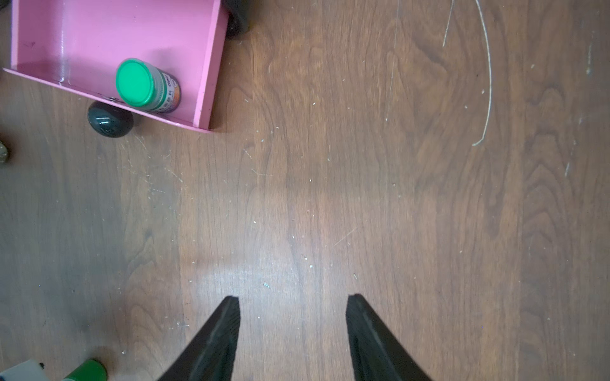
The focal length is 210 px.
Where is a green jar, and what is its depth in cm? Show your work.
Position in the image: (147, 88)
Endpoints: (140, 108), (155, 67)
Apparent size = √((155 - 140)² + (108 - 67)²) = 44 px
Physical size ≈ 3.3 cm
Distance = focal length × physical size / apparent size = 210 × 3.3 / 44 = 15.8 cm
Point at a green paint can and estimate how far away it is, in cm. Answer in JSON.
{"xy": [92, 368], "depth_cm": 22.1}
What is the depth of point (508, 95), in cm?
16.8
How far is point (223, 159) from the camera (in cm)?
20.0
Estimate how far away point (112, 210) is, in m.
0.218
